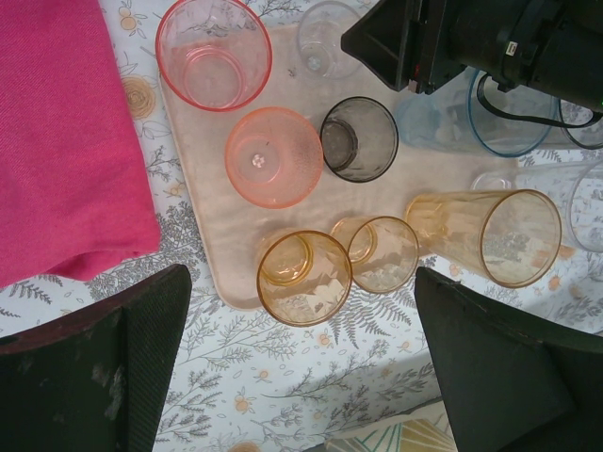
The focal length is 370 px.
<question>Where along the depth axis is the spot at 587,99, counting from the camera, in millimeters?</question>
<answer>196</answer>
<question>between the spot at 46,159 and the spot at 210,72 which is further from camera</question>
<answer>spot at 210,72</answer>
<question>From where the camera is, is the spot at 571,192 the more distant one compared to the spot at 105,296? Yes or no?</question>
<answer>no</answer>
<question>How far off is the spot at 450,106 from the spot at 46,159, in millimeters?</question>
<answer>325</answer>
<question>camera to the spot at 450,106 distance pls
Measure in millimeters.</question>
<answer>290</answer>
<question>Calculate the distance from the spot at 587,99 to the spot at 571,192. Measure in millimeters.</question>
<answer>144</answer>
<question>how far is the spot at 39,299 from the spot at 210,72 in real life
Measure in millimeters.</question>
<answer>271</answer>
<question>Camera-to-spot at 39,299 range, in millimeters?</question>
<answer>347</answer>
